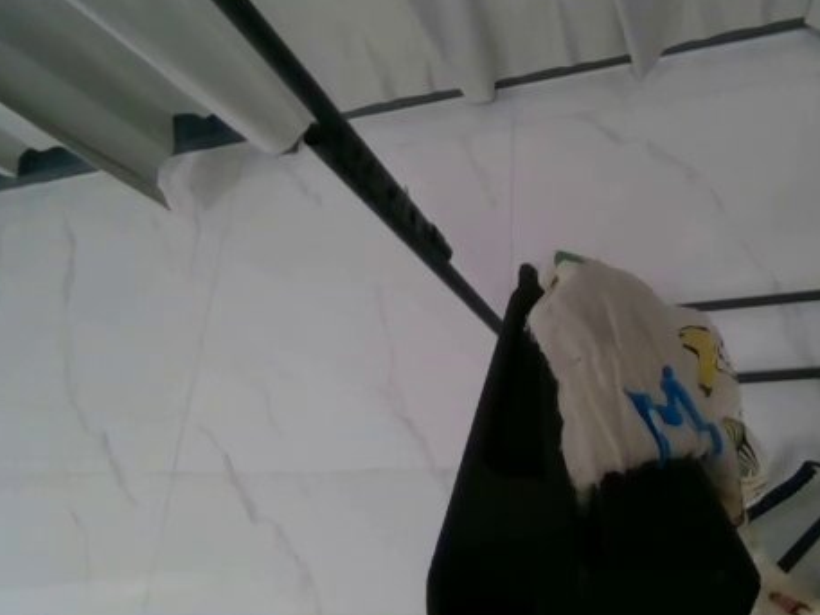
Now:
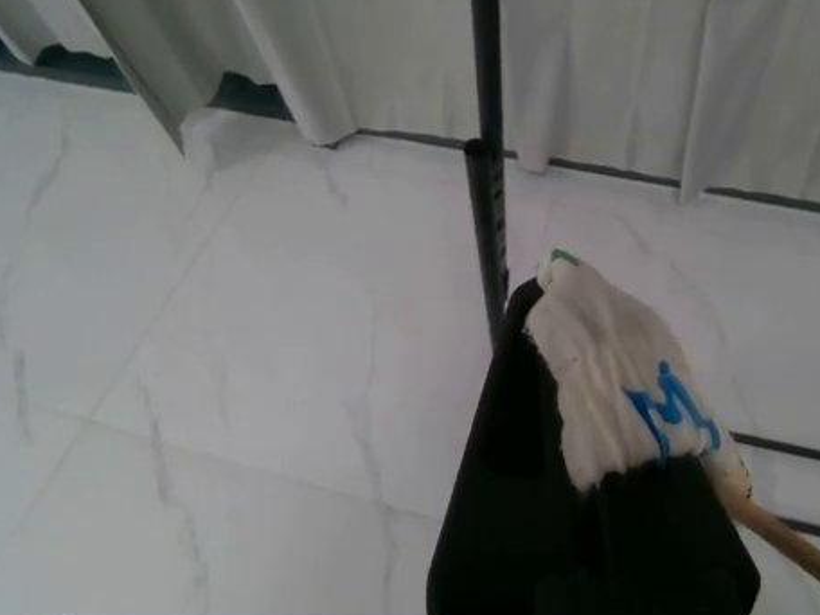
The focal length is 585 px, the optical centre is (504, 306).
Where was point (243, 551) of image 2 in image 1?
[332, 544]
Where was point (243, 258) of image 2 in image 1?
[249, 285]
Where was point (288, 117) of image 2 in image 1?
[242, 138]
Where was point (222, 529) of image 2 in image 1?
[308, 531]
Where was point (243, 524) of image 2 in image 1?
[325, 521]
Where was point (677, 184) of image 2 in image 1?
[628, 59]
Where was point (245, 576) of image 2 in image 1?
[340, 564]
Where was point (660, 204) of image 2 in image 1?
[620, 85]
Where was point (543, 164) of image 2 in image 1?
[491, 91]
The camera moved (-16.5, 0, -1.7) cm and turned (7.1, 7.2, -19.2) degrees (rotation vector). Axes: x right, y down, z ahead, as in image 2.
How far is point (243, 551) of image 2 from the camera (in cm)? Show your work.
In image 1: (332, 544)
Lens distortion: small
Corrected for the turn = (332, 544) rotated by (-7.1, -7.2, 19.2) degrees = (146, 556)
Shift in x = 146 - 243 = -97 px
Pixels from centre = 146 - 504 = -358 px
Depth = (focal length * move right - pixels from centre * move ahead) / shift = (585 * (-16.5) - (-358) * (-1.7)) / (-97) = (-9652.5 - 608.6) / (-97) = -10261.1 / (-97) = 105.8 cm
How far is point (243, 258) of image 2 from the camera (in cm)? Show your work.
In image 1: (249, 285)
Lens distortion: small
Corrected for the turn = (249, 285) rotated by (-7.1, -7.2, 19.2) degrees = (170, 257)
Shift in x = 170 - 243 = -73 px
Pixels from centre = 170 - 504 = -334 px
Depth = (focal length * move right - pixels from centre * move ahead) / shift = (585 * (-16.5) - (-334) * (-1.7)) / (-73) = (-9652.5 - 567.8) / (-73) = -10220.3 / (-73) = 140.0 cm
